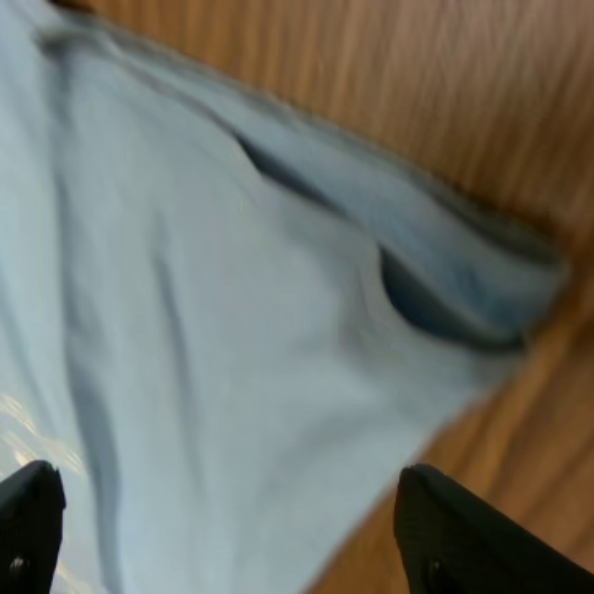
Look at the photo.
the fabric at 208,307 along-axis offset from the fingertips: 9.1 cm
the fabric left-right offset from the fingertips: 0.7 cm to the left
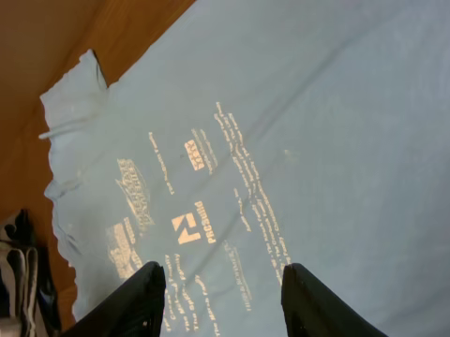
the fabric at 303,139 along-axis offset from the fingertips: 22.7 cm
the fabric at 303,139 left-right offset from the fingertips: 8.2 cm to the right
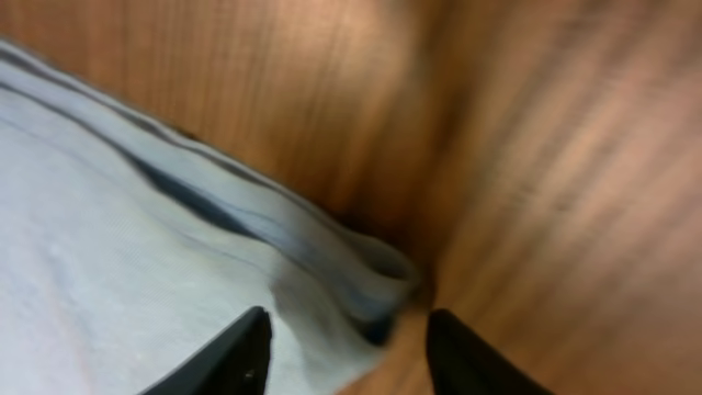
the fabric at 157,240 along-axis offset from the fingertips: 1.9 cm
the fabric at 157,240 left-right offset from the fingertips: 5.7 cm to the left
